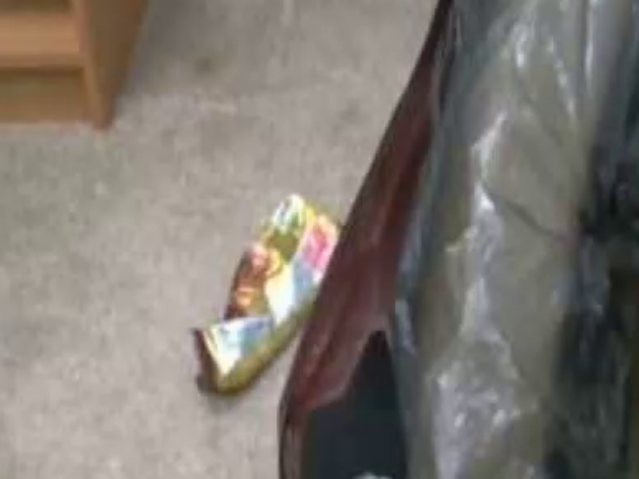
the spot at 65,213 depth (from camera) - 808 millimetres.
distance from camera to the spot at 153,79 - 980 millimetres.
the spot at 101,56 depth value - 909 millimetres.
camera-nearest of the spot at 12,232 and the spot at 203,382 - The spot at 203,382.
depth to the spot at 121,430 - 621 millimetres.
